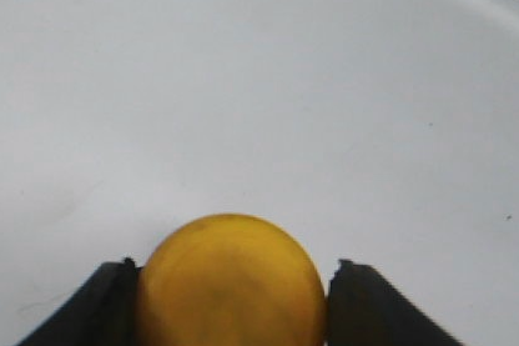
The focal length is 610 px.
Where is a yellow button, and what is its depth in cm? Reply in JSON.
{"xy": [231, 292], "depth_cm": 11.5}
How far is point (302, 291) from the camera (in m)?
0.12
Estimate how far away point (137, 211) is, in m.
0.19
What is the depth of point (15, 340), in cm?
17.8
